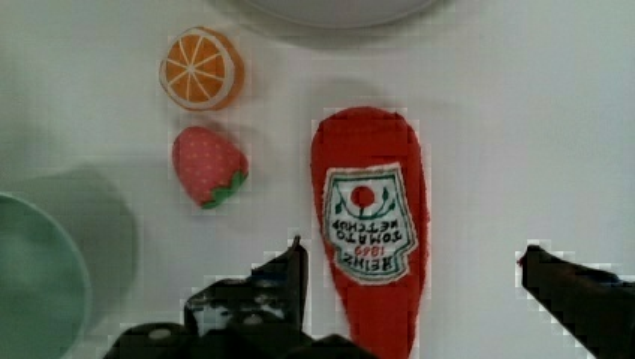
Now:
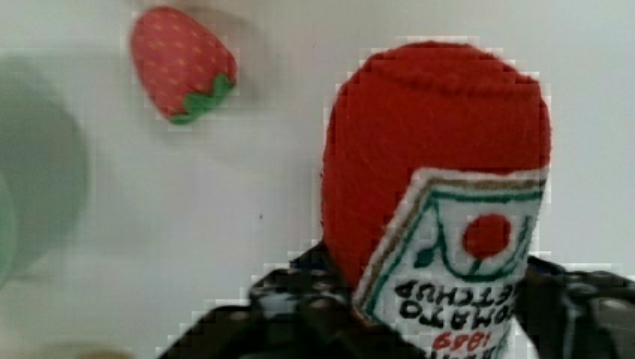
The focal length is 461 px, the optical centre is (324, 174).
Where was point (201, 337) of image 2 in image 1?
on the gripper
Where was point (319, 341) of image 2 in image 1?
on the gripper
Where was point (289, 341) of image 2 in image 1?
on the gripper
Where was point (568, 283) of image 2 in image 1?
on the gripper
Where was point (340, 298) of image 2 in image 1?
on the gripper
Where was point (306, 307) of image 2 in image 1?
on the gripper
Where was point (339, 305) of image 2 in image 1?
on the gripper
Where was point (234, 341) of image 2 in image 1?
on the gripper
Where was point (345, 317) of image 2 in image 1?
on the gripper
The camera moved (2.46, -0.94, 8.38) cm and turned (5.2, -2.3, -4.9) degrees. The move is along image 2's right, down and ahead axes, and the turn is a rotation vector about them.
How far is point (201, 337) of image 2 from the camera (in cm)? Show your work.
In image 1: it moves with the camera, so can't triangulate
Estimated depth ≈ 9.6 cm
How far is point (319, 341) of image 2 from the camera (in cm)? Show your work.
In image 1: it moves with the camera, so can't triangulate
Estimated depth ≈ 9.5 cm
